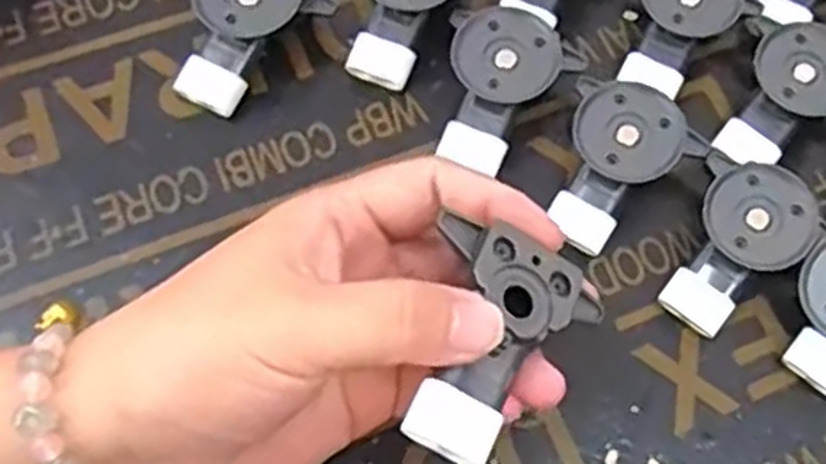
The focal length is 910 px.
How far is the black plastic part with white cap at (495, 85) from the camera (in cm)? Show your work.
Endpoints: (542, 21), (436, 154)
Real size ≈ 7.0 cm
Apparent size = √((542 − 436)² + (154 − 21)²) = 170 px
Depth = focal length × real size / apparent size = 910 × 7.0 / 170 = 37.5 cm
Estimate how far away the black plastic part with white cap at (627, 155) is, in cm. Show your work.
Endpoints: (550, 217), (673, 101)
Real size ≈ 6.8 cm
Apparent size = √((673 − 550)² + (217 − 101)²) = 169 px
Depth = focal length × real size / apparent size = 910 × 6.8 / 169 = 36.6 cm
